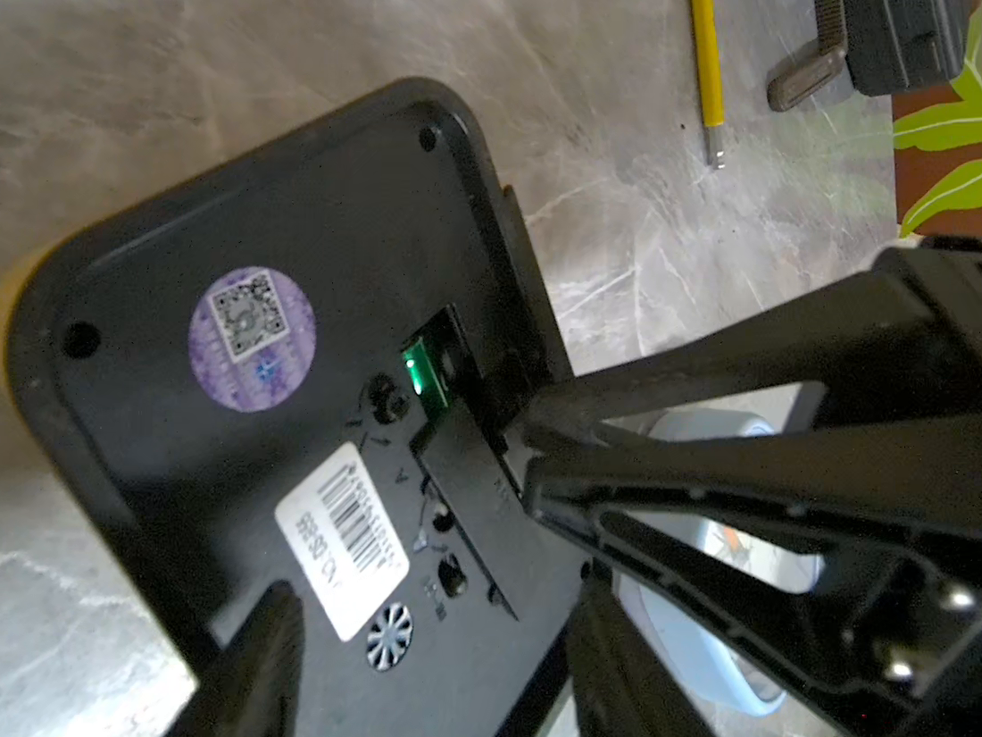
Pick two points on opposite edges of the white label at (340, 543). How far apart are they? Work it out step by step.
Real size ≈ 1.9 cm
Opposite edges: (300, 565), (389, 518)
Apparent size = √((389 − 300)² + (565 − 518)²) = 101 px
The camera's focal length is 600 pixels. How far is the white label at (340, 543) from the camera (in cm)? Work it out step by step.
Distance from the camera = focal length × real size / apparent size = 600 × 1.9 / 101 = 11.3 cm
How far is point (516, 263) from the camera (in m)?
0.145
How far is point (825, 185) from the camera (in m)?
0.423
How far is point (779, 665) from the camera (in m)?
0.118
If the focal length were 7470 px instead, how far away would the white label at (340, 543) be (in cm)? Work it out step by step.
Distance from the camera = focal length × real size / apparent size = 7470 × 1.9 / 101 = 140.5 cm
